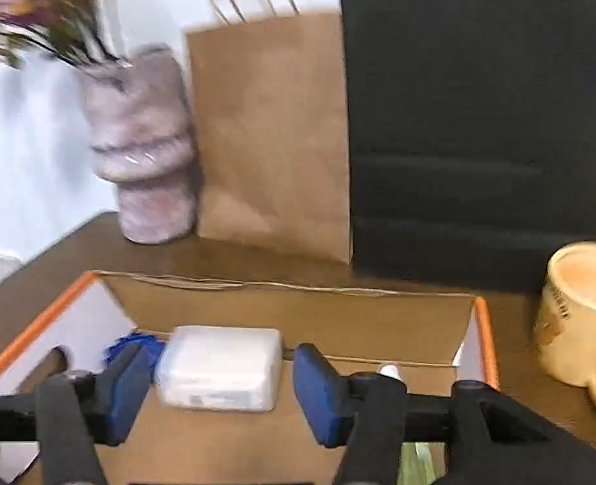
- What's the 3D distance the container @ (x=219, y=375) to the point at (x=222, y=434) in inches? Digits only.
= 1.8
- Depth check: is the point at (x=4, y=307) in front of the yellow mug @ (x=593, y=329) from the camera's point of view? Reply YES or NO.
= NO
- Determine whether the box @ (x=487, y=336) or the point at (x=578, y=92) is closer to the camera.
= box @ (x=487, y=336)
